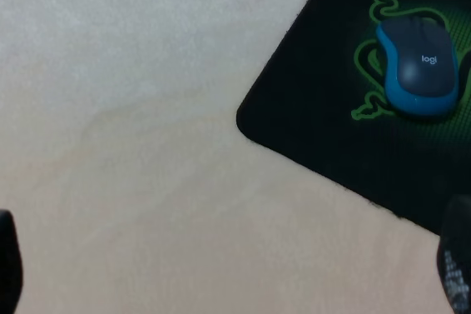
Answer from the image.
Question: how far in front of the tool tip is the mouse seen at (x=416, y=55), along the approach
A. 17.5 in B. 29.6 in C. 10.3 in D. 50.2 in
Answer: C. 10.3 in

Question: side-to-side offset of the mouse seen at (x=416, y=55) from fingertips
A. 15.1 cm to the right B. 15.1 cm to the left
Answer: A. 15.1 cm to the right

